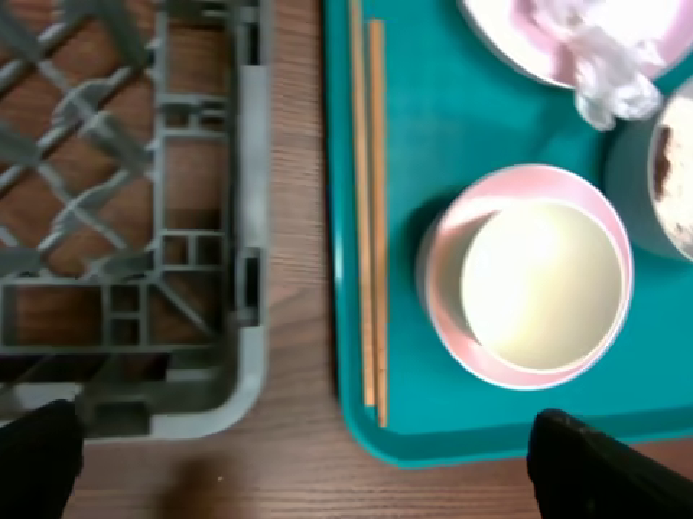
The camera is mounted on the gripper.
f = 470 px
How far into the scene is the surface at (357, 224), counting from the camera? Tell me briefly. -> Close to 27.3 cm.
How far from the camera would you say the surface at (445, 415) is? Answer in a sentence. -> I'd say 29.8 cm.
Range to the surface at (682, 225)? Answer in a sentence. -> The depth is 31.7 cm.
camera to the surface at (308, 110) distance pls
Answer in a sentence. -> I'd estimate 27.1 cm.
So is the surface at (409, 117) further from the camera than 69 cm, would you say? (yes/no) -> No.
